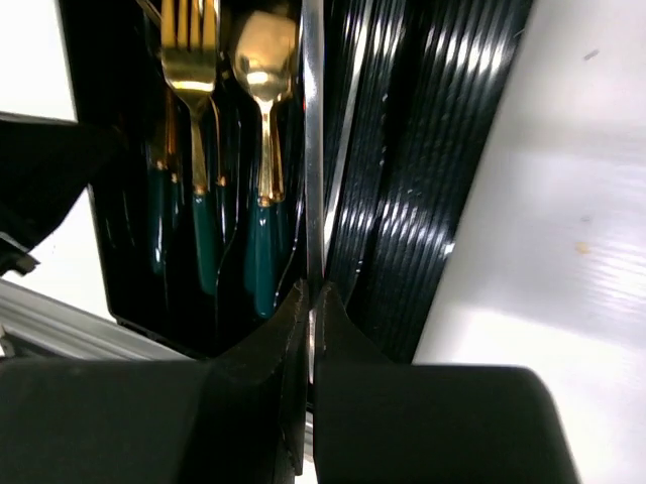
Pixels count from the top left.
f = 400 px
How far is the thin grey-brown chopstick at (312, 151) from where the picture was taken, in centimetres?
Approximately 11.5 cm
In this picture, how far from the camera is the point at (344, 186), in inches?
Approximately 8.8 in
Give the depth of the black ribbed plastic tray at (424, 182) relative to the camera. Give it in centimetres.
Approximately 19.9 cm
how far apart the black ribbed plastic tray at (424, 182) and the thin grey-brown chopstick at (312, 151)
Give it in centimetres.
Approximately 9.9 cm
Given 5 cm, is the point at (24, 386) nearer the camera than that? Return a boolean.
True
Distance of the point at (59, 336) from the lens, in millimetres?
Approximately 432 mm
